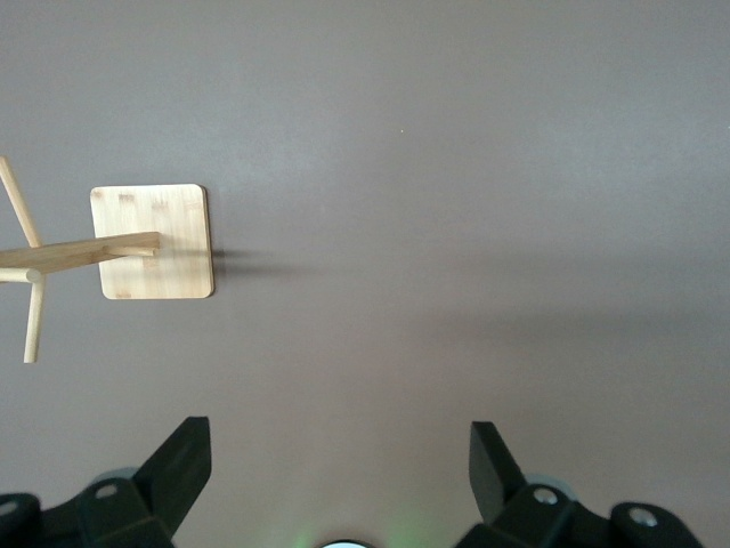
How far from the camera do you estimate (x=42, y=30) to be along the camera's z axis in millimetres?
584

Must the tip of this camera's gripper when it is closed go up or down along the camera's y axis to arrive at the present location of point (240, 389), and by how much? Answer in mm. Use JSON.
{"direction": "down", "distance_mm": 103}

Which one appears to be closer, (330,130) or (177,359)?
(330,130)

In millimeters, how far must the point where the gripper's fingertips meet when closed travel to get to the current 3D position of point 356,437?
533

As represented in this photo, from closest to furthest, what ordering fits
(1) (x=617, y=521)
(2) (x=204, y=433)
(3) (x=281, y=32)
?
(1) (x=617, y=521) < (2) (x=204, y=433) < (3) (x=281, y=32)

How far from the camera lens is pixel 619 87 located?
576 millimetres

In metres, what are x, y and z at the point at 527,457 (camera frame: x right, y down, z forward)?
(0.240, 0.269, 0.664)

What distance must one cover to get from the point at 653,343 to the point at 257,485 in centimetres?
62.9

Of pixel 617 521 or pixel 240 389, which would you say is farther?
pixel 240 389

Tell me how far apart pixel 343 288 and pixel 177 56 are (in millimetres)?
382

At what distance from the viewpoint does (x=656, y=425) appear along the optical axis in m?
0.649

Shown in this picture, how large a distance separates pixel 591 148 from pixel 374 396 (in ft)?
1.503

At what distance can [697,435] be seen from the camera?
65.0 centimetres

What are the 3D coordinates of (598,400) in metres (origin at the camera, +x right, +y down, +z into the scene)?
(0.338, 0.178, 0.646)

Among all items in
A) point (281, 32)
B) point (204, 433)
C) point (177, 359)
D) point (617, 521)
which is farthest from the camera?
point (177, 359)

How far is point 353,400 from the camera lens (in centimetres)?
65.7

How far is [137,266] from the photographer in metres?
0.625

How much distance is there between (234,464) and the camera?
26.79 inches

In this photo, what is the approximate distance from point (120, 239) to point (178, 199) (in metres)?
0.109

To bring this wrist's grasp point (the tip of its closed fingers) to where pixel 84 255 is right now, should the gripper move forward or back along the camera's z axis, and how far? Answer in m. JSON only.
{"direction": "forward", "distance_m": 0.288}

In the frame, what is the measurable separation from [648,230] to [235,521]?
2.477 feet

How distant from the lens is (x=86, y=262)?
0.459m

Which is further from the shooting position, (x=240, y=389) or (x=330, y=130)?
(x=240, y=389)

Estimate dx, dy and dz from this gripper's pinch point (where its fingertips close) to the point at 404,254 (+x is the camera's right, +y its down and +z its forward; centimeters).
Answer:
(6.0, -9.7, 45.5)

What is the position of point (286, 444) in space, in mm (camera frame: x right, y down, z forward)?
(-125, 253, 672)

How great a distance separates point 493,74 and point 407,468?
1.887ft

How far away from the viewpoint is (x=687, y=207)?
23.56 inches
